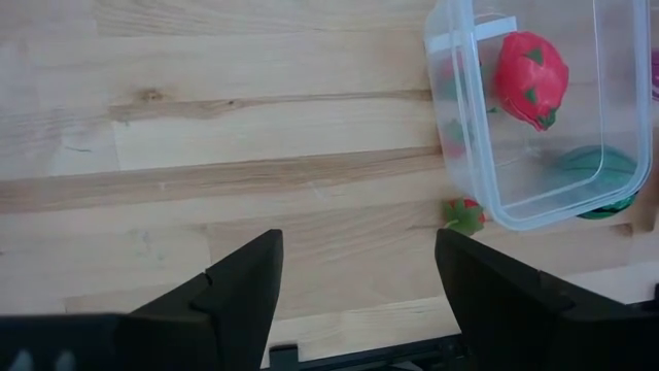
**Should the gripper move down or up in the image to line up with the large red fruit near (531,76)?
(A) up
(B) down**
A

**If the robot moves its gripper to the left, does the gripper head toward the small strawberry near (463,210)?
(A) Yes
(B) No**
B

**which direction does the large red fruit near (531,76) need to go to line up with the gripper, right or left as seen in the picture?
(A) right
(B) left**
B

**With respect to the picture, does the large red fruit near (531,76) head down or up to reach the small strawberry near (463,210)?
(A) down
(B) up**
A

